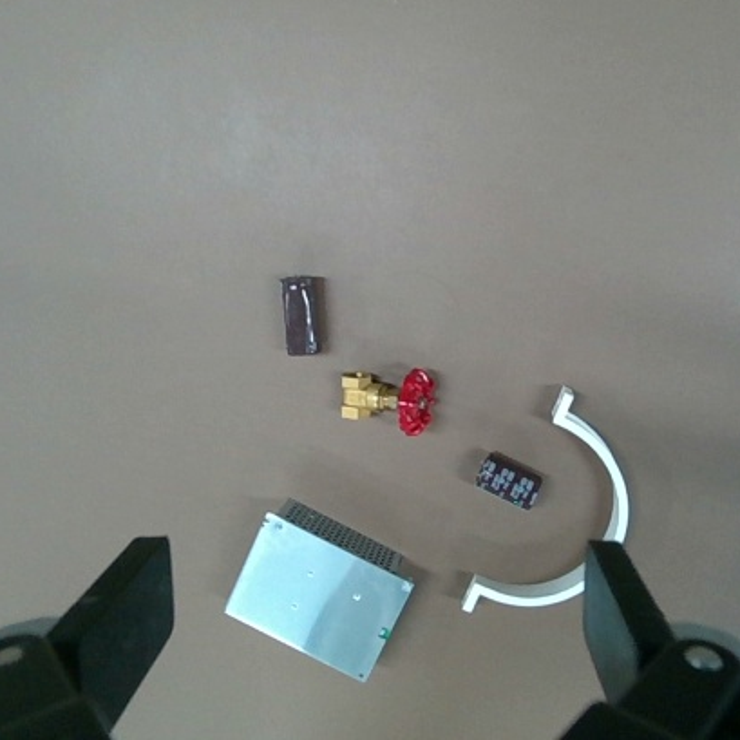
How far am I from the dark electrolytic capacitor at (301, 288), measured at the fingertips?
(A) 11 inches
(B) 16 inches
(B) 16 inches

